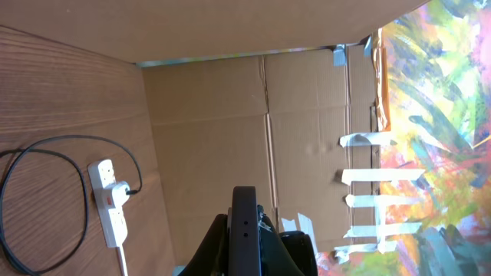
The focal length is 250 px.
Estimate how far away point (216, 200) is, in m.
0.986
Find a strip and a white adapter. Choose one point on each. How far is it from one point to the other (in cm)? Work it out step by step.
Strip: at (355, 175), depth ≈ 97.0 cm
White adapter: at (110, 191), depth ≈ 54.0 cm
Offset in the image plane ≈ 72.4 cm
Depth offset = 97.0 - 54.0 = 43.0 cm
Distance = √(offset in the image plane² + depth offset²) = √(72.4² + 43.0²) = 84.2 cm
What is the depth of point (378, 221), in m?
1.007
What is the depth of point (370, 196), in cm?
98.7
